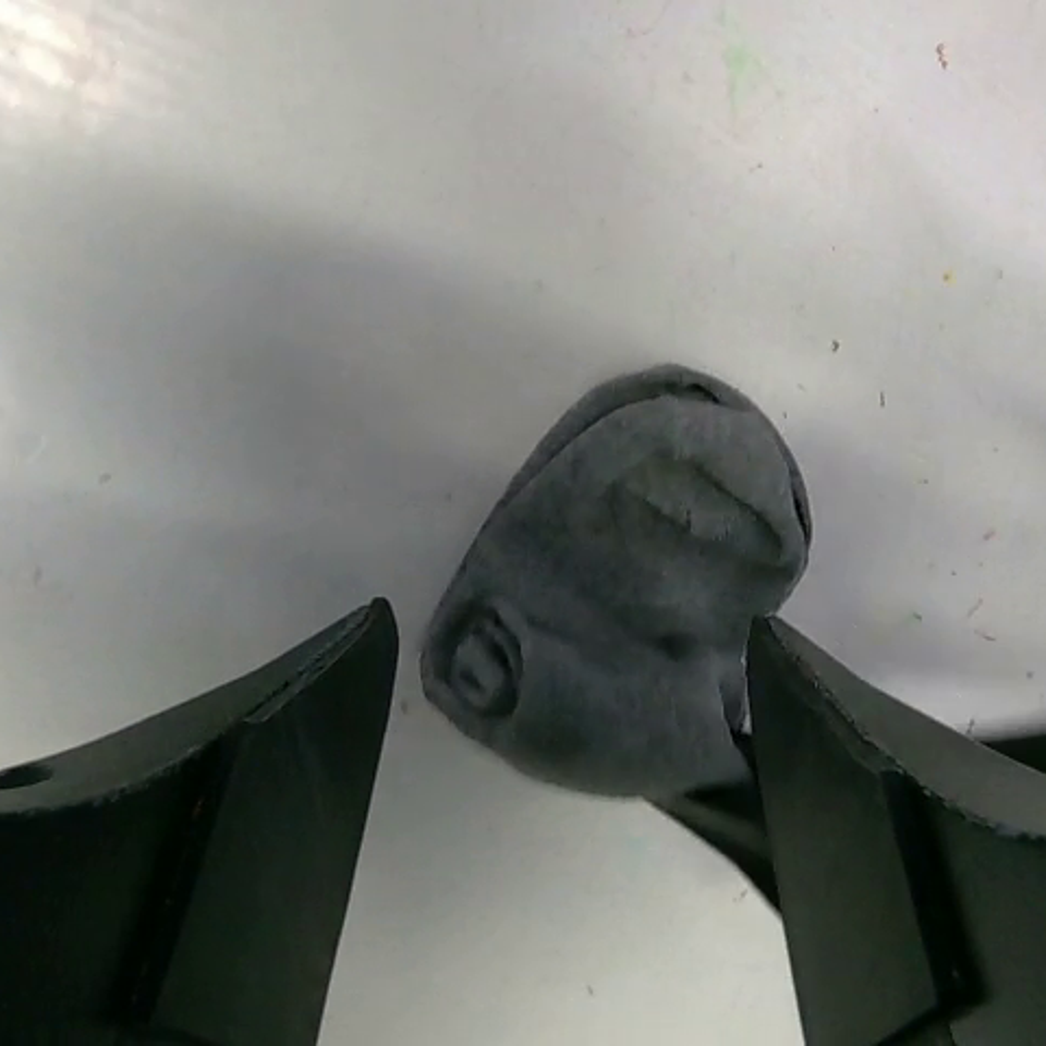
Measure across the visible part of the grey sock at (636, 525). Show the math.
True size: about 10.2 cm
Edge pixels: (563, 785), (681, 368)
Size in the image = sqrt((681 - 563)^2 + (785 - 368)^2) = 433 px
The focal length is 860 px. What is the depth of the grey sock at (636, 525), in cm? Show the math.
Distance = focal length * true size / size in the image = 860 * 10.2 / 433 = 20.3 cm
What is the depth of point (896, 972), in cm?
7.3
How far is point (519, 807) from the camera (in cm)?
22.4
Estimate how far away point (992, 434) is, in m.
0.272
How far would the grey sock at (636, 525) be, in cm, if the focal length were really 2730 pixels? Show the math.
Distance = focal length * true size / size in the image = 2730 * 10.2 / 433 = 64.3 cm
